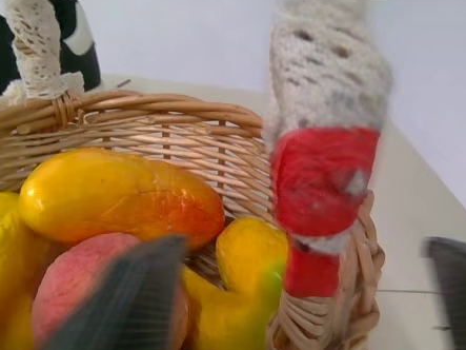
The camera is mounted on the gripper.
Scanning this photo from top to bottom, which do you reach first, the mango at (120, 195) or the banana at (239, 294)?
=> The mango
If a sheet were pulled sideways across the picture so it covered the banana at (239, 294) before the mango at (120, 195), which side would it come from, left or right?
=> Right
If we keep only the pixel columns to the right of the banana at (239, 294)'s center, is the mango at (120, 195)'s center kept?
=> No
